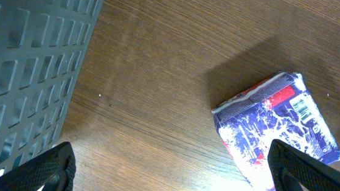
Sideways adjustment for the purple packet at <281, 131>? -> Should be 12.1 centimeters right.
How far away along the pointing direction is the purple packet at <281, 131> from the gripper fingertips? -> Approximately 10.2 centimeters.
